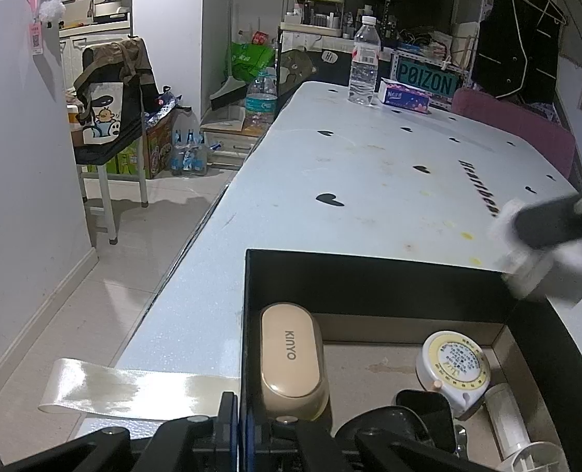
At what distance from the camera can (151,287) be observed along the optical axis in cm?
132.9

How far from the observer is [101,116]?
3.944 ft

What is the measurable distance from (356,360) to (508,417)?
0.346ft

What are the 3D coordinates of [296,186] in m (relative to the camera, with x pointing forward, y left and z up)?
(0.441, -0.006, 0.057)

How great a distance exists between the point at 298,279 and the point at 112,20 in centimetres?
235.9

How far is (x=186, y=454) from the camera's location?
77 millimetres

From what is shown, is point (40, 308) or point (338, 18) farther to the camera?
point (338, 18)

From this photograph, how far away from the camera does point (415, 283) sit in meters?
0.226

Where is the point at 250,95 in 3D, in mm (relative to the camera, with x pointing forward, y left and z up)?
(2134, 210, 818)

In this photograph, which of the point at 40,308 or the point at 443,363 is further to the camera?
the point at 40,308

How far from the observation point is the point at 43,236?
104.9 cm

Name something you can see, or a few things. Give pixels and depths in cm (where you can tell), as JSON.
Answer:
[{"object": "white table", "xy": [390, 177], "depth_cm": 51.3}, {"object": "beige KINYO case", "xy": [290, 361], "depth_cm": 17.9}, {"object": "black open box", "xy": [375, 278], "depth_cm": 22.1}, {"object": "round tape measure", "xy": [452, 366], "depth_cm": 21.8}, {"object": "water bottle", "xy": [364, 68]}, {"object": "tissue pack", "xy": [406, 97], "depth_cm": 91.4}]

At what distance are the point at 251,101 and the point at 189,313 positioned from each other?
2077 mm

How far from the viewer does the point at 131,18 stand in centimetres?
182.3

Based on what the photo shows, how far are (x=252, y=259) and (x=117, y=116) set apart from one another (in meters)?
1.272

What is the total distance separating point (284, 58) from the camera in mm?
1968

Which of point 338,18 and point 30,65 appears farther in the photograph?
point 338,18

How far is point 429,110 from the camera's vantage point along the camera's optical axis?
99.2cm
